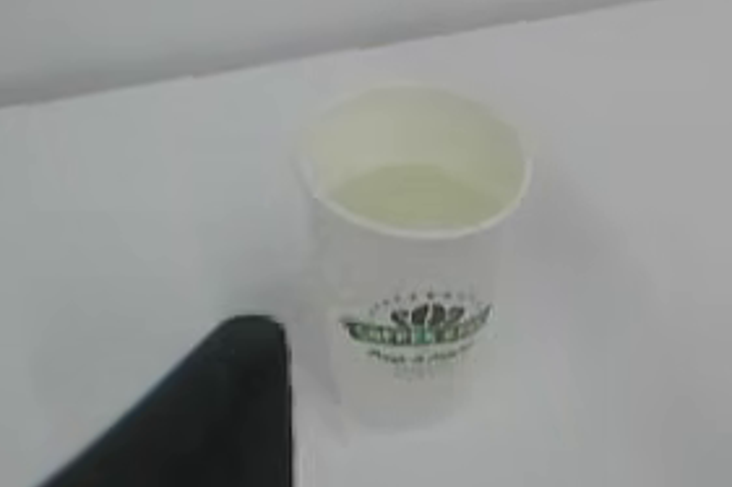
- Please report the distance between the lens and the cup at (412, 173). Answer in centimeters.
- Somewhere near 48.1 cm.
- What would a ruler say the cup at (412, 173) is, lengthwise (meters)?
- Roughly 0.128 m at its longest.
